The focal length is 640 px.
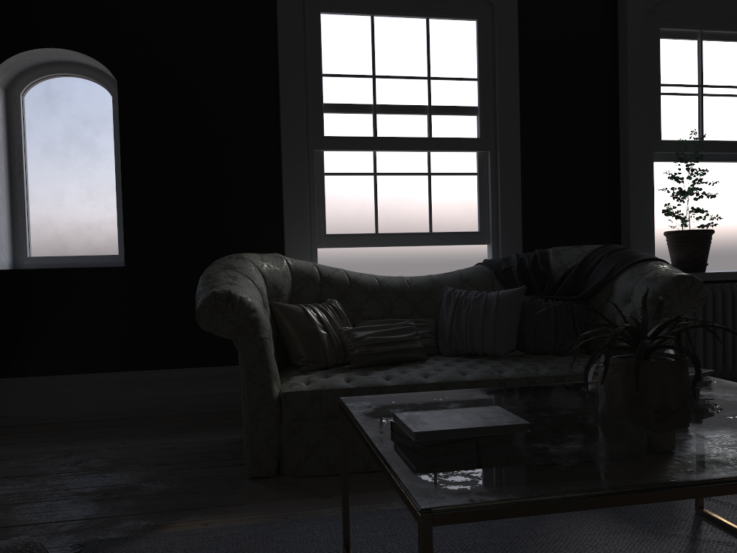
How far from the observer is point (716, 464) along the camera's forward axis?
141 cm

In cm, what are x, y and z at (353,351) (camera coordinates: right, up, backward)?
(-8, -36, -365)

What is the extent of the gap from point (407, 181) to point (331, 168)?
0.59m

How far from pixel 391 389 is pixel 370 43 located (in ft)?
9.14

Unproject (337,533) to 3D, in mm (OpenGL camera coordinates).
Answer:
(-120, -939, -2450)

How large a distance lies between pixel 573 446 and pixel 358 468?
1.78 metres

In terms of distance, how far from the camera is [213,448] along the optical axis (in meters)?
3.70

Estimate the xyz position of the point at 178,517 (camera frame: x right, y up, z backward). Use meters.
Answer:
(-0.80, -0.96, -2.68)

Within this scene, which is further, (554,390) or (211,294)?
(211,294)

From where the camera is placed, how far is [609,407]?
176 cm

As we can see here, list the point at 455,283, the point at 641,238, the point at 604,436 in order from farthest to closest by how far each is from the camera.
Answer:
the point at 641,238
the point at 455,283
the point at 604,436

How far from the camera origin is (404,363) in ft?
12.4

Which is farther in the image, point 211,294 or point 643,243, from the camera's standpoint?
point 643,243

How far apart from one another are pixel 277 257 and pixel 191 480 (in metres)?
1.48

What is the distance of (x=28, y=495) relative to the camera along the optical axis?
3.00 m

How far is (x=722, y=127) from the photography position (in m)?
5.35

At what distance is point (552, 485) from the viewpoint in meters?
1.31

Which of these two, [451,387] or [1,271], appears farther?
[1,271]

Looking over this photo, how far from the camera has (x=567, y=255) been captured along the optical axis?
4.28 metres

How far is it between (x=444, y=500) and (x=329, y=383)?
2055 mm

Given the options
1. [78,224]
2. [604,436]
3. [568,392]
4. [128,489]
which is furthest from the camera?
[78,224]

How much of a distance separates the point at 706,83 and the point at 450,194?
94.7 inches

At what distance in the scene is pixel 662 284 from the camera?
3540 mm
